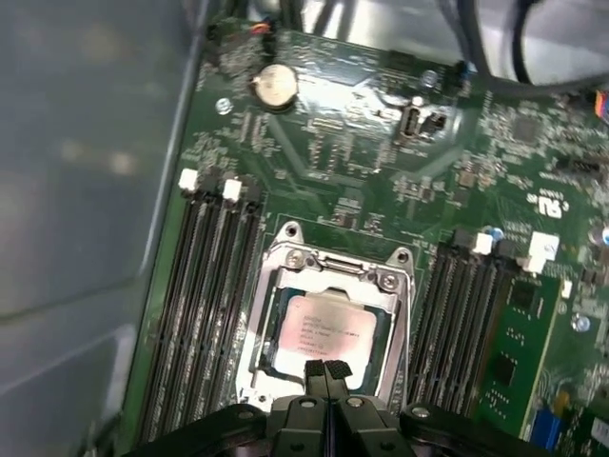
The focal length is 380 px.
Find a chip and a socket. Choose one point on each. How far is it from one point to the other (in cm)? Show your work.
Chip: pixel (324, 327), depth ≈ 17.9 cm
Socket: pixel (268, 315), depth ≈ 18.4 cm
Difference in the image plane ≈ 2.7 cm
Depth difference = 18.4 - 17.9 = 0.5 cm
Straight-line distance = sqrt(difference in the image plane^2 + depth difference^2) = sqrt(2.7^2 + 0.5^2) = 2.7 cm
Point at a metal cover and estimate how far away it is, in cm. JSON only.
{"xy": [333, 271], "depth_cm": 18.0}
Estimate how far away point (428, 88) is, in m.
0.183
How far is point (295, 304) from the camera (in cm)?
17.9
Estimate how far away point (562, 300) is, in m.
0.184
